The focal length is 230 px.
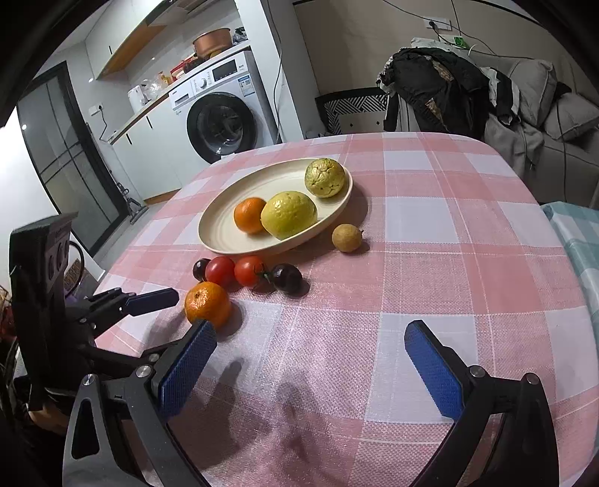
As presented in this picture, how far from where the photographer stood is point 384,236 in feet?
0.684

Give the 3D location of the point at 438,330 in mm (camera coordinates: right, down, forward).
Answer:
(88, 49, 135)

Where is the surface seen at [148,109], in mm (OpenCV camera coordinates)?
(-1191, -1104, 1091)

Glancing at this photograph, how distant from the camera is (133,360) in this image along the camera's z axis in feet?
0.323

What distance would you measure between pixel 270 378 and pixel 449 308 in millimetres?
138

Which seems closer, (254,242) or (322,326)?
(322,326)

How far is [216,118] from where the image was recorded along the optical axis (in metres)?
1.156

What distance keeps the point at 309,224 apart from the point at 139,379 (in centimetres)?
18.0

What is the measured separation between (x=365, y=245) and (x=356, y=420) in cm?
14.7

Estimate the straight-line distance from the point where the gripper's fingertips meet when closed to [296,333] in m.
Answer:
0.040

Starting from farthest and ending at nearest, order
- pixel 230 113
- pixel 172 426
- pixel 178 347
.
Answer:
pixel 230 113, pixel 172 426, pixel 178 347

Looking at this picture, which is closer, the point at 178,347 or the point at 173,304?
the point at 178,347

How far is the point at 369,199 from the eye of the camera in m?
0.254

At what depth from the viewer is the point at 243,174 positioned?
0.417 meters

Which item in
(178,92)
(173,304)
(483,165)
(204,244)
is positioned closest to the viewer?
(173,304)

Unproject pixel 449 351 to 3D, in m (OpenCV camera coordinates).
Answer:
(0.057, 0.038, 0.076)

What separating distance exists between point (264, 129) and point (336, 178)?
1.034 metres

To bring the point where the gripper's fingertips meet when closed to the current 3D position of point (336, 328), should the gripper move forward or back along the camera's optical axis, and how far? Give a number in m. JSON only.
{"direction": "forward", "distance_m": 0.029}

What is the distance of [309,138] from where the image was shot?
1.156 meters

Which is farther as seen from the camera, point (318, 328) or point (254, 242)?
point (254, 242)

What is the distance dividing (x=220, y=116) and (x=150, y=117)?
62.3 centimetres

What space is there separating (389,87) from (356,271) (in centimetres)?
89.9

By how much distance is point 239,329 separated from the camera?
0.177 m

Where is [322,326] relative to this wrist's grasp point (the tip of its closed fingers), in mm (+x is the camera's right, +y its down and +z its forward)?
(8, 12, 33)

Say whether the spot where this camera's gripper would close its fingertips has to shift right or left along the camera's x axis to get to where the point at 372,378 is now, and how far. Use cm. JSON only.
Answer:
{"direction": "right", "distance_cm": 3.8}

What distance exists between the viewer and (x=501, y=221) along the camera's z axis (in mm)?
180

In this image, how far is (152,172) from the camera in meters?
1.576
